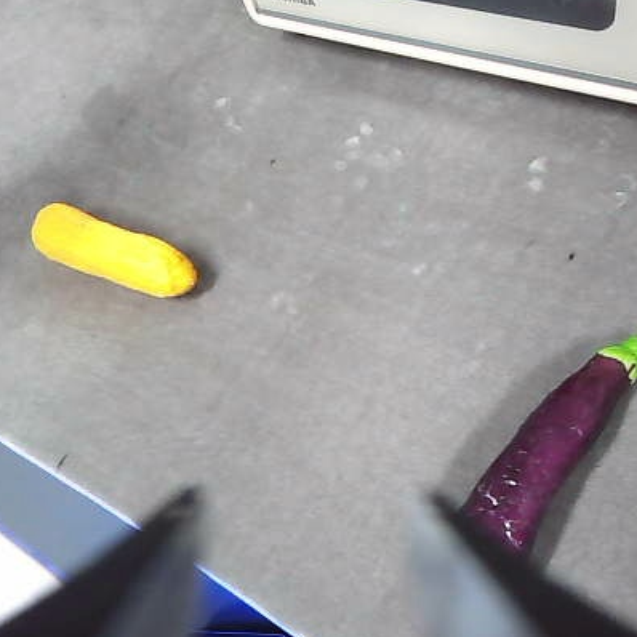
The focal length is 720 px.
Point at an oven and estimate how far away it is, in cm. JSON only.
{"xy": [536, 29], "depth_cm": 40.8}
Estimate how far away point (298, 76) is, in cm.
53.6
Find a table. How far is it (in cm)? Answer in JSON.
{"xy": [312, 237], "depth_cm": 47.1}
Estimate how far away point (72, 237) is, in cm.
48.6
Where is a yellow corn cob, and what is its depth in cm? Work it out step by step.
Location: (111, 250)
Edges: (106, 280), (125, 227)
Size in the image = sqrt((125 - 106)^2 + (280 - 227)^2) = 56 px
Real size: about 3.7 cm
Distance from the camera = focal length * real size / size in the image = 720 * 3.7 / 56 = 47.6 cm
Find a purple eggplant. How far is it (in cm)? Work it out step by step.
Location: (557, 442)
Edges: (532, 412), (589, 449)
Size in the image = sqrt((589 - 532)^2 + (449 - 412)^2) = 68 px
Real size: about 3.1 cm
Distance from the camera = focal length * real size / size in the image = 720 * 3.1 / 68 = 32.8 cm
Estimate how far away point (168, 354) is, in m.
0.47
